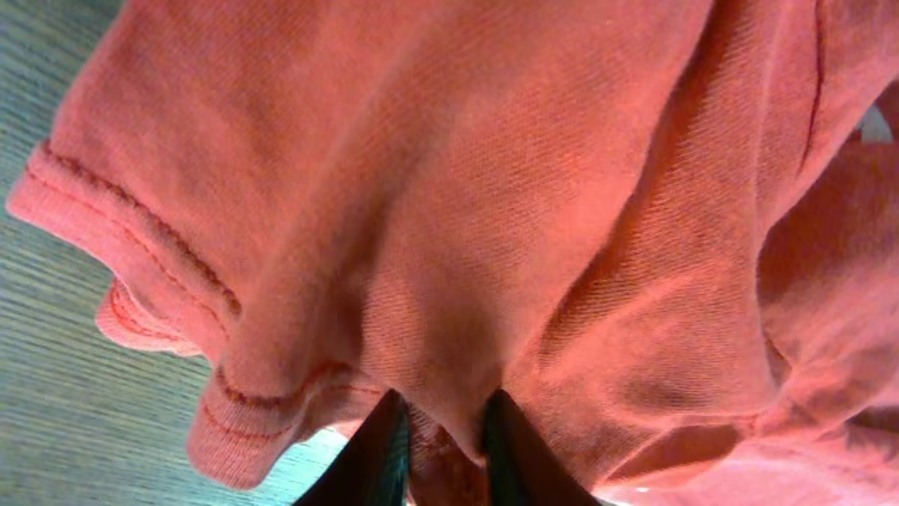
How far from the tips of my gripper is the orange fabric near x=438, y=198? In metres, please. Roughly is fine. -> about 0.05 m
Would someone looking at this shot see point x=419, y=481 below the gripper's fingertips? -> yes
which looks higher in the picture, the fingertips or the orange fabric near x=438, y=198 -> the orange fabric near x=438, y=198
